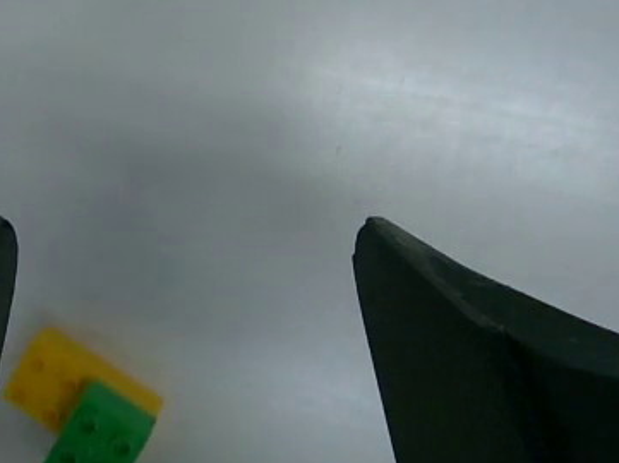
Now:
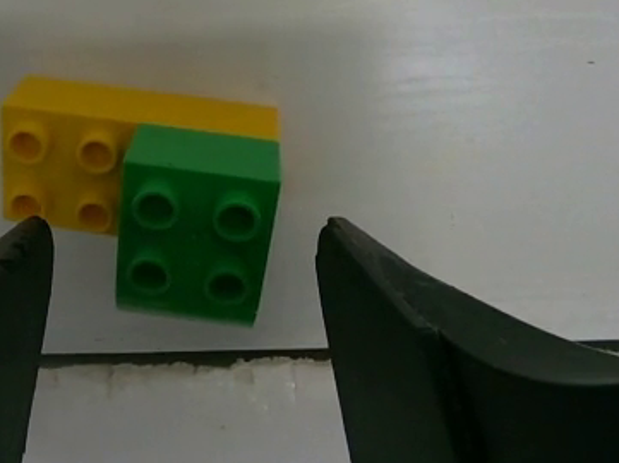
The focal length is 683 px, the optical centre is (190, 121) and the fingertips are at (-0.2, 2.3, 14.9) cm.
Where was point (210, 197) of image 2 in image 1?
[114, 433]
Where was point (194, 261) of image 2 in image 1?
[88, 460]
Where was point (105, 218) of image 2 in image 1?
[54, 420]
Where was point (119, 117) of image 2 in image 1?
[83, 376]
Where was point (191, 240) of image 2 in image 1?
[91, 449]
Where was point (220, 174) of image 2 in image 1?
[123, 423]
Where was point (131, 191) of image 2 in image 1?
[78, 413]
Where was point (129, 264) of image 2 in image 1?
[59, 450]
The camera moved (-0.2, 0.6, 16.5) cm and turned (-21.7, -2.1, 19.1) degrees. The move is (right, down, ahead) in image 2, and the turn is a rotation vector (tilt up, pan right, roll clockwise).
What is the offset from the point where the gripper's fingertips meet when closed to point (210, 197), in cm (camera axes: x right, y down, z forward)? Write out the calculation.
Same point in image 1: (114, 433)
Lens distortion: too large to triangulate
Depth ≈ 13.3 cm
Right of the camera = (x - centre x) * depth / focal length = (210 - 190) * 13.3 / 683 = 0.4 cm
Down from the camera = (y - centre y) * depth / focal length = (197 - 121) * 13.3 / 683 = 1.5 cm
From the fingertips = (right, down, depth) - fingertips = (0.4, 1.5, 13.3) - (-0.2, 2.3, 14.9) = (0.6, -0.8, -1.6) cm
Between the fingers? maybe
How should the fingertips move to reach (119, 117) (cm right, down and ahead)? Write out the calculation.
Same point in image 1: (83, 376)
Lens distortion: too large to triangulate
Depth ≈ 14.4 cm
Right of the camera = (x - centre x) * depth / focal length = (119 - 190) * 14.4 / 683 = -1.5 cm
Down from the camera = (y - centre y) * depth / focal length = (117 - 121) * 14.4 / 683 = -0.1 cm
From the fingertips = (right, down, depth) - fingertips = (-1.5, -0.1, 14.4) - (-0.2, 2.3, 14.9) = (-1.3, -2.4, -0.5) cm
Between the fingers? no
